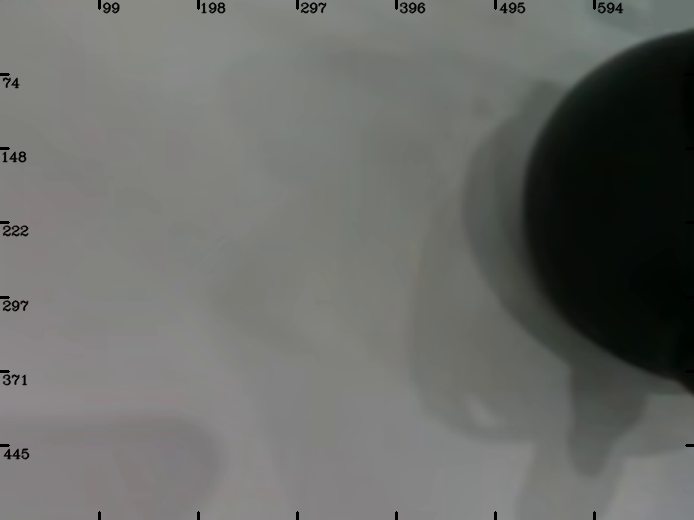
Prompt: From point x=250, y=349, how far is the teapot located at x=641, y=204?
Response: About 13.4 centimeters.

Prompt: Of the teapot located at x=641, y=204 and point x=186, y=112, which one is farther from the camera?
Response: Looks like point x=186, y=112.

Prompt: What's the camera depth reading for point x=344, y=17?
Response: 34.2 centimeters or so.

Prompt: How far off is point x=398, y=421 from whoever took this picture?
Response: Maybe 25.2 centimeters.

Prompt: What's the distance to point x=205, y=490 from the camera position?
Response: Roughly 22.9 centimeters.

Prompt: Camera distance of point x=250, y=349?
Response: That's 25.5 centimeters.

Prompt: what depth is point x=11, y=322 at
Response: Roughly 24.3 centimeters.

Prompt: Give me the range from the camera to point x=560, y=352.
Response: 27.8 centimeters, roughly.

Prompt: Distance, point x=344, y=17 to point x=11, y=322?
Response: It comes to 19.2 centimeters.

